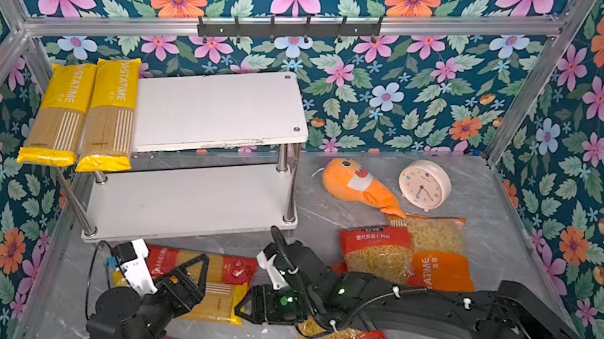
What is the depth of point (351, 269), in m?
0.93
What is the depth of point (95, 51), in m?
1.01
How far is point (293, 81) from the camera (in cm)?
88.8
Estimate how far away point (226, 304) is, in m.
0.93
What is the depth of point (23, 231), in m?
1.00
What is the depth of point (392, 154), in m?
1.25
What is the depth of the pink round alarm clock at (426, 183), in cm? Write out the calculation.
Opposite edges: (407, 165), (444, 201)
Real size ≈ 12.5 cm
Size in the image = √((444 - 407)² + (201 - 165)²) = 52 px
Focal length ≈ 430 px
Distance = focal length · real size / size in the image = 430 · 12.5 / 52 = 103.4 cm
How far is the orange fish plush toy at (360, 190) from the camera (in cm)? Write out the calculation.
Opposite edges: (325, 162), (394, 217)
Real size ≈ 21.9 cm
Size in the image = √((394 - 325)² + (217 - 162)²) = 88 px
Distance = focal length · real size / size in the image = 430 · 21.9 / 88 = 107.0 cm
